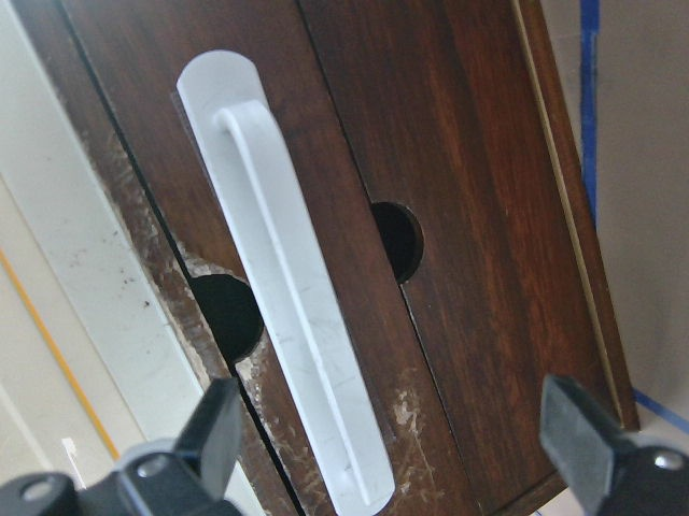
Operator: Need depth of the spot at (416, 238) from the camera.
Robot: 8.9 inches.
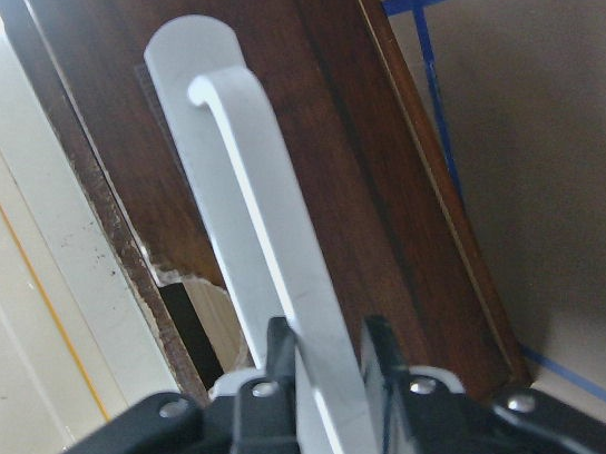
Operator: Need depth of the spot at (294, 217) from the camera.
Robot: 5.5 inches.
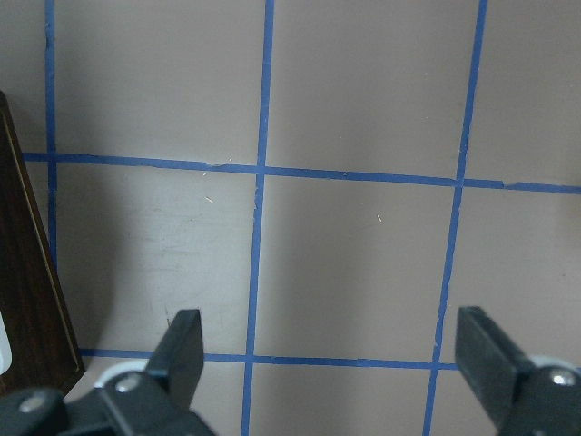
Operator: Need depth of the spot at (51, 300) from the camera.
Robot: 18.8 inches.
